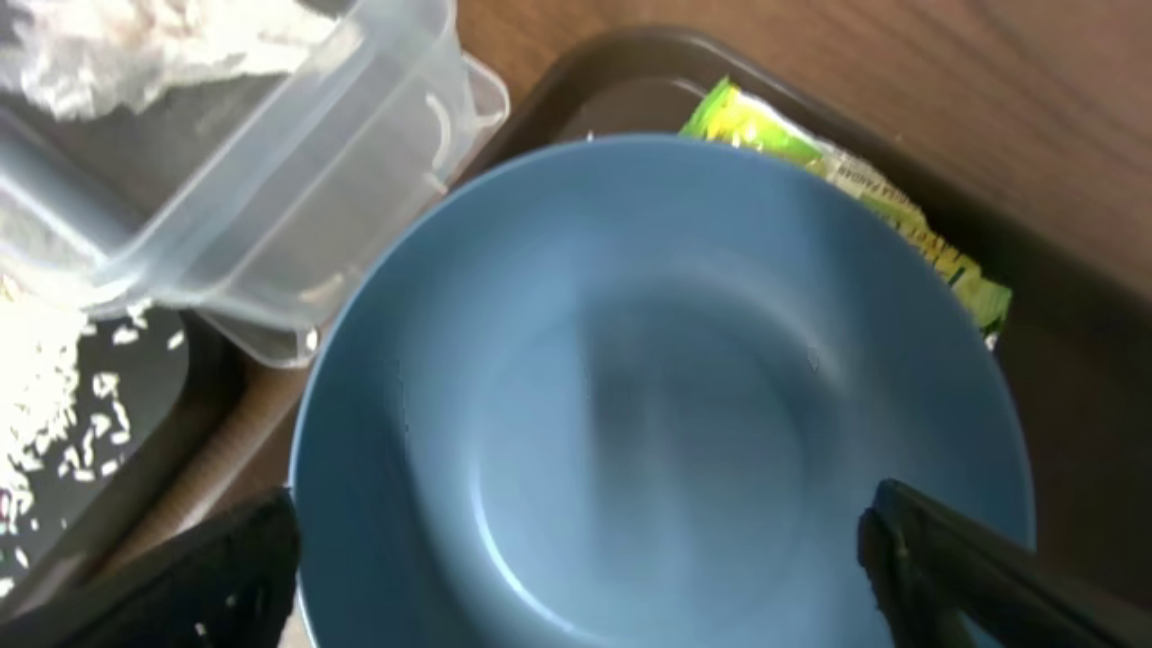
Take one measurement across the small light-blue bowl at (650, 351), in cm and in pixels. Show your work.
Physical size ~ 19.7 cm
Opposite edges: (308, 391), (1007, 391)
Size in pixels = 1007 - 308 = 699 px
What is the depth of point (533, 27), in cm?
24.8
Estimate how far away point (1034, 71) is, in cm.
23.9
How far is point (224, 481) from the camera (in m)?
0.204
